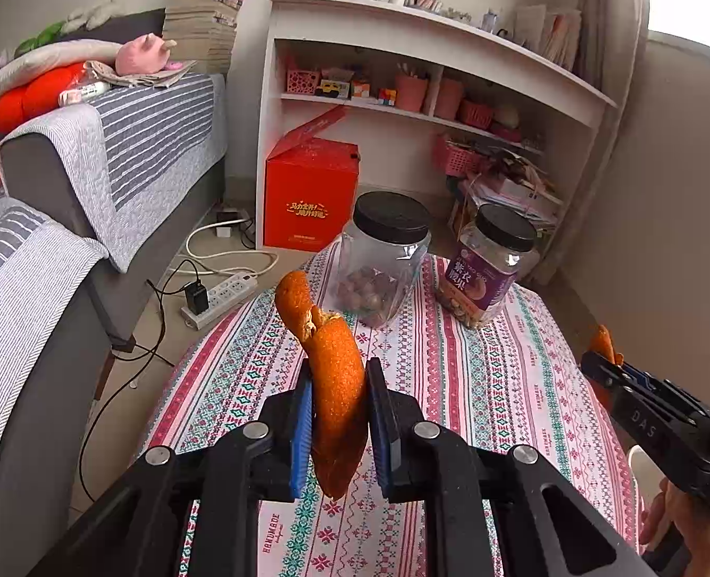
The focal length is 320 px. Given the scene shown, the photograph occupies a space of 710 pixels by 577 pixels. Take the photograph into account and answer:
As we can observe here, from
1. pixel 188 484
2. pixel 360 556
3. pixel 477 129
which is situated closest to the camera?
pixel 188 484

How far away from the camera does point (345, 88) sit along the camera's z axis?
2.906 ft

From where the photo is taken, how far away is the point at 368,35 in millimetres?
573

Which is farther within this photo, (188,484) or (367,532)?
(367,532)

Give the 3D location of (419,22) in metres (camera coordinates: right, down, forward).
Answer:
(0.158, -0.612, 0.544)

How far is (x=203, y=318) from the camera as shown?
69.2 centimetres

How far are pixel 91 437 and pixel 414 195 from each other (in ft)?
4.382

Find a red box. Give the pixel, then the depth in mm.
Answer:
(311, 201), 900 mm

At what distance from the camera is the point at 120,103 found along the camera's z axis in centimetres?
38.9

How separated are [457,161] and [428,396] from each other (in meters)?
0.921

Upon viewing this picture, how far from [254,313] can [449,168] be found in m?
0.906

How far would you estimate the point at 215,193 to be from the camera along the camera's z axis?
1.050m

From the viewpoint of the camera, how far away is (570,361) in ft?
1.427

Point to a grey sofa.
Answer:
[34, 236]

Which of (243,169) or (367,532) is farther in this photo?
(243,169)

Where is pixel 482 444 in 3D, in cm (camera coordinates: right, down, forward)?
(15.1, 18.1, 32.5)

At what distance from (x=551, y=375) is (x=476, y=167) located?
837mm

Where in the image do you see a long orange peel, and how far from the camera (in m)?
(332, 362), 0.105 m

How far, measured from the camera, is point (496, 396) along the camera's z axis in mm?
382

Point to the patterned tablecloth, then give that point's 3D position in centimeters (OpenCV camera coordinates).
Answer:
(477, 388), at (16.2, 13.1, 38.7)

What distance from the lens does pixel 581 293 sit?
93.1cm
